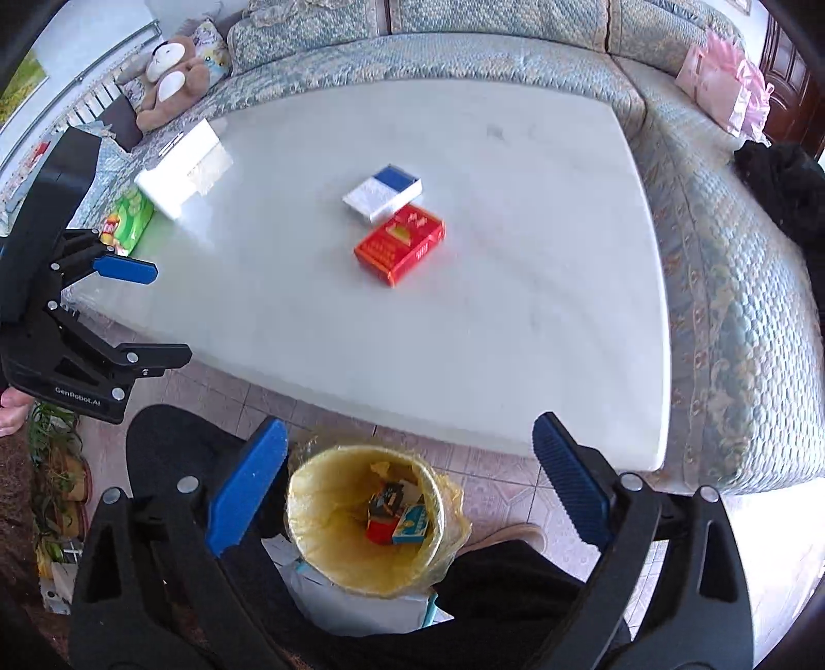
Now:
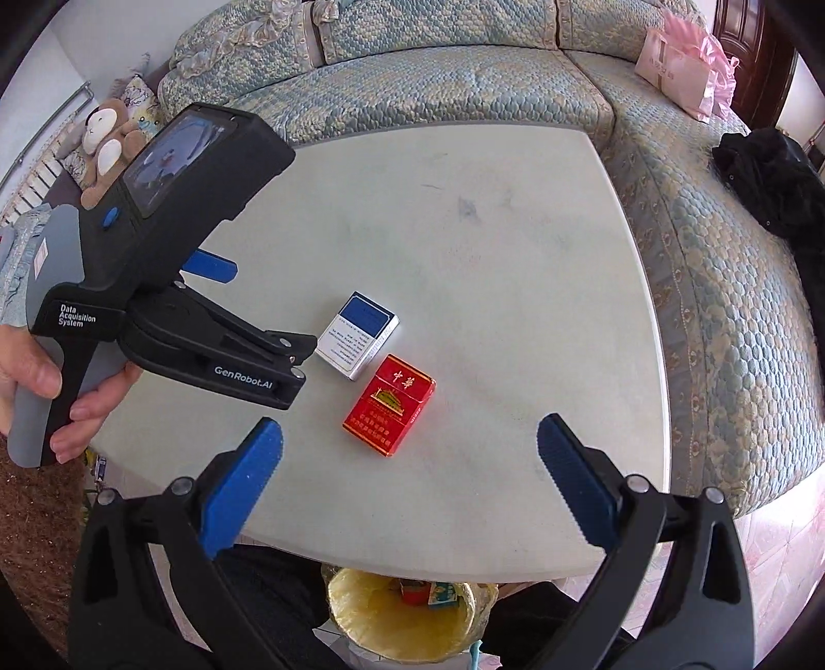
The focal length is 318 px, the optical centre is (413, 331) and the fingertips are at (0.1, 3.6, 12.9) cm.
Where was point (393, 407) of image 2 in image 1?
[403, 238]
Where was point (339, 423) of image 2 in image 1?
[352, 248]
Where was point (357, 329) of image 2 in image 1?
[385, 186]
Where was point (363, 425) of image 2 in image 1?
[373, 250]
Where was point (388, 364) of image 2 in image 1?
[406, 209]
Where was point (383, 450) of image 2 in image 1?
[387, 270]
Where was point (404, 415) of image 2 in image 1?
[412, 245]
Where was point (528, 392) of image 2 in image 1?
[533, 260]
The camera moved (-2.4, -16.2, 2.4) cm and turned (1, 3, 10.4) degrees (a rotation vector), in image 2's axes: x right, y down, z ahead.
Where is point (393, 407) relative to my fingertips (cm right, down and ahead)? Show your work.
In image 1: (403, 238)
Lens distortion: small
With the camera's turn undone = (403, 238) rotated by (-1, -3, -10.4) degrees = (370, 248)
Shift in y = 248 - 407 = -159 px
Pixels from centre = 248 - 331 = -83 px
Depth = (focal length * move down - pixels from centre * move ahead) / shift = (318 * (-16.2) - (-83) * 2.4) / (-159) = (-5151.6 - (-199.2)) / (-159) = -4952.4 / (-159) = 31.1 cm
Right of the camera ~ -2.0 cm
Down from the camera ~ 7.6 cm
From the fingertips = (right, down, depth) - fingertips = (-2.0, 7.6, 31.1) - (0.1, 3.6, 12.9) = (-2.1, 4.0, 18.2) cm
Between the fingers? no
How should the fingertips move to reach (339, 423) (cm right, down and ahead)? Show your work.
In image 1: (352, 248)
Lens distortion: small
With the camera's turn undone = (352, 248) rotated by (-1, -3, -10.4) degrees = (321, 267)
Shift in y = 267 - 423 = -156 px
Pixels from centre = 267 - 331 = -64 px
Depth = (focal length * move down - pixels from centre * move ahead) / shift = (318 * (-16.2) - (-64) * 2.4) / (-156) = (-5151.6 - (-153.6)) / (-156) = -4998 / (-156) = 32.0 cm
Right of the camera ~ -7.8 cm
Down from the camera ~ 9.8 cm
From the fingertips = (right, down, depth) - fingertips = (-7.8, 9.8, 32.0) - (0.1, 3.6, 12.9) = (-7.9, 6.2, 19.1) cm
Between the fingers? no
